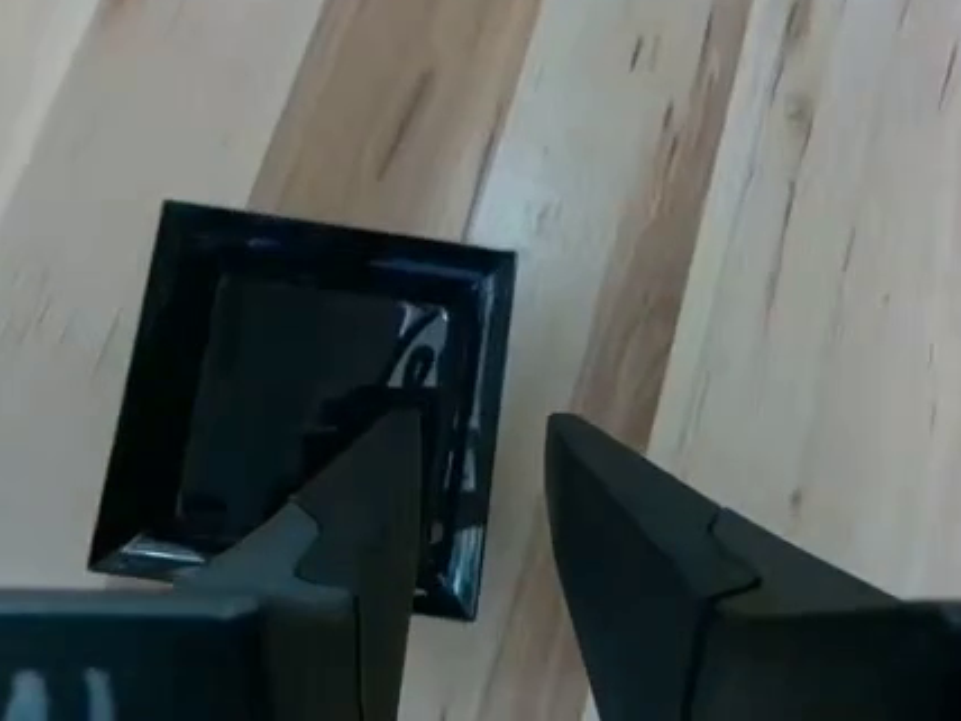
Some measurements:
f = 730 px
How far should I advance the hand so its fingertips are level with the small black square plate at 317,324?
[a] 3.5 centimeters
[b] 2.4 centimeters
[b] 2.4 centimeters
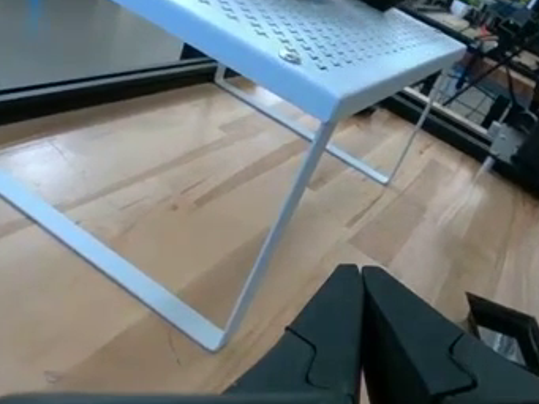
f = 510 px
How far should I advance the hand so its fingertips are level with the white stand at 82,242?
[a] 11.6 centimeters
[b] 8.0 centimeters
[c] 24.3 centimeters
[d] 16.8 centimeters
[d] 16.8 centimeters
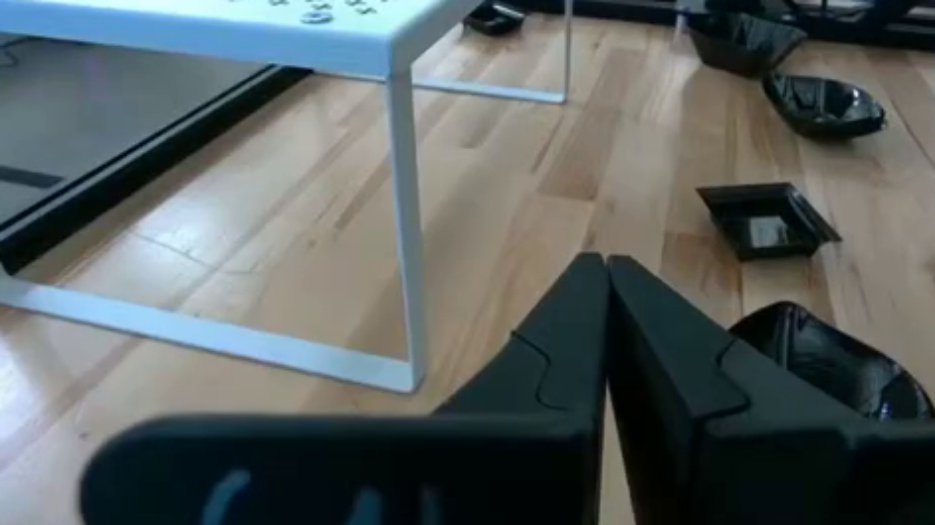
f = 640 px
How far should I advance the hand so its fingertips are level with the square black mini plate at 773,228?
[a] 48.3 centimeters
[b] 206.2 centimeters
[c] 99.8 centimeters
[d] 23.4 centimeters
[d] 23.4 centimeters
